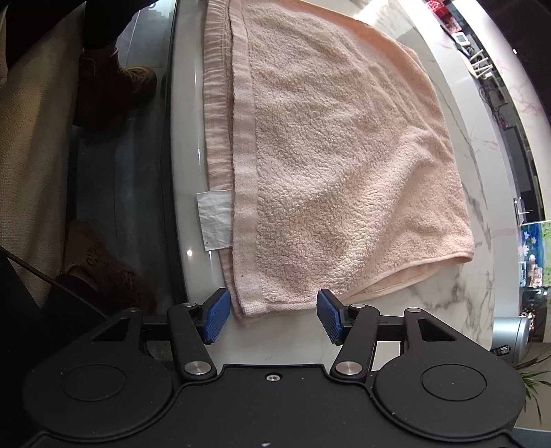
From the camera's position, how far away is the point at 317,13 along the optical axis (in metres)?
0.218

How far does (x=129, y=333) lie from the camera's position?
68 mm

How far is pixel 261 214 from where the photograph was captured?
0.514 ft

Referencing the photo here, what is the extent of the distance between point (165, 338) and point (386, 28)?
19.26 inches

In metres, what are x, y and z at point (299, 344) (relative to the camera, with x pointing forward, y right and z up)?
(0.159, 0.016, -0.074)

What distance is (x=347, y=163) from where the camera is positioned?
19.3cm

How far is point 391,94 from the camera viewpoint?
0.816 ft

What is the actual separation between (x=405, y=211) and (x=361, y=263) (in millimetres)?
84

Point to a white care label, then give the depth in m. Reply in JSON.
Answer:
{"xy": [215, 221], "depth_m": 0.146}

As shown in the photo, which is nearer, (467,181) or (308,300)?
(308,300)

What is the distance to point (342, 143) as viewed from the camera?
19.5 cm

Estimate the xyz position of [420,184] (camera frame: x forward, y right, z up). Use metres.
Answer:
(0.245, 0.158, 0.052)

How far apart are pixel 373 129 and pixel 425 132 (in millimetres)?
110

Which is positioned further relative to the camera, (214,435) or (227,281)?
(227,281)

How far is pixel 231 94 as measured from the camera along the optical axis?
0.160m

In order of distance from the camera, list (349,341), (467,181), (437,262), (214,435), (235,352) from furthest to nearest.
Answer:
(467,181) → (437,262) → (235,352) → (349,341) → (214,435)

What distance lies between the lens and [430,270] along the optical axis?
0.238 meters

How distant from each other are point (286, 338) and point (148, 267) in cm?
43.8
